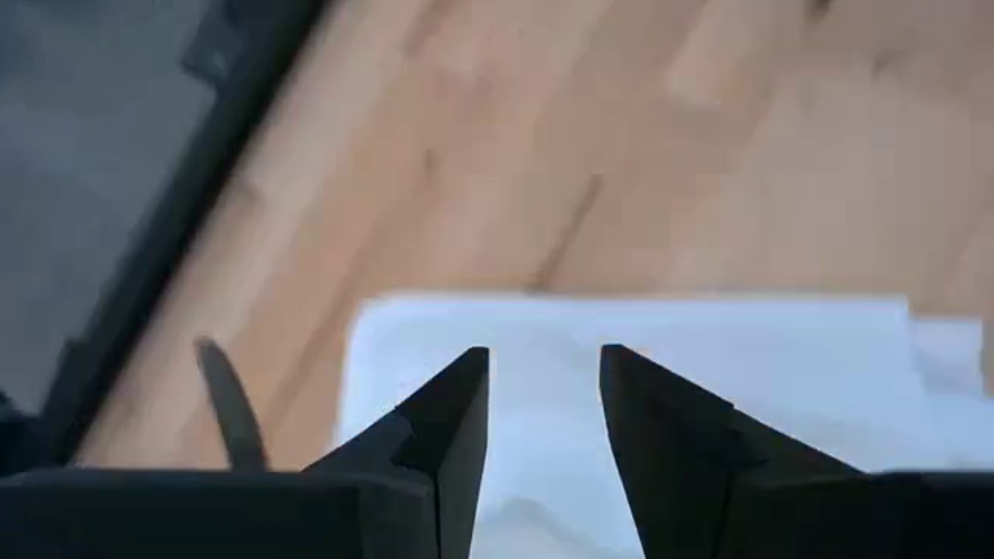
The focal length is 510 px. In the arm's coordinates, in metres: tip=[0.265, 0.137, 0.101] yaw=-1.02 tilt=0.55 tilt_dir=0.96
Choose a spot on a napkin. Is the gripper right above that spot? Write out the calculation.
Napkin: pixel (622, 333)
Going straight down, the gripper lands at: (587, 367)
Error right in the image ≈ 0.015 m
Error up in the image ≈ 0.014 m
Image right, in the arm's axes = (cos(yaw), sin(yaw)) = (cos(-1.02), sin(-1.02)) = (0.523, -0.852)
Image up, in the arm's axes = (-sin(yaw), cos(yaw)) = (0.852, 0.523)
Move = error right × image right + error up × image up = 0.015 × (0.523, -0.852) + 0.014 × (0.852, 0.523) = (0.020, -0.005) m
Target = tip + move = (0.265, 0.137) + (0.020, -0.005) = (0.285, 0.132) m
Length of the move = √(0.020² + (-0.005)²) = 0.021 m
Lined up (within 0.02 m)? 0.021 ≥ 0.02, so no
